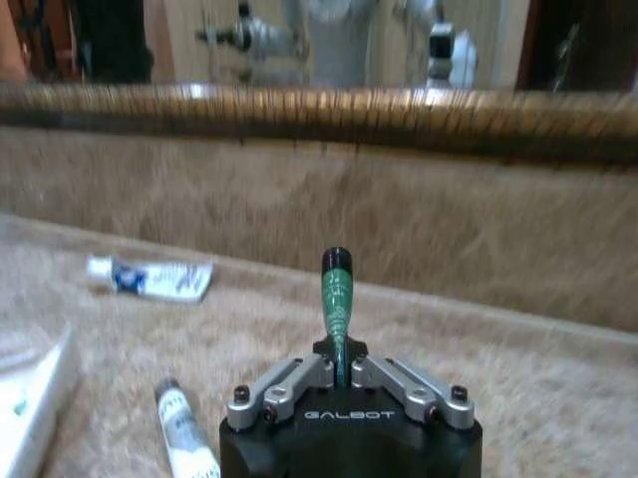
Measured from the camera, the farther of the dark-capped white tube at pixel (184, 430) and the spot at (81, 383) is the spot at (81, 383).
The estimated depth of the spot at (164, 399) from the camera is 0.265 m.
The spot at (172, 358) sits 0.327 m from the camera.
The direct distance between the spot at (41, 359) and the dark-capped white tube at pixel (184, 430) works out to 0.204 m.
Judging by eye, the spot at (617, 119) is 0.277 m from the camera.
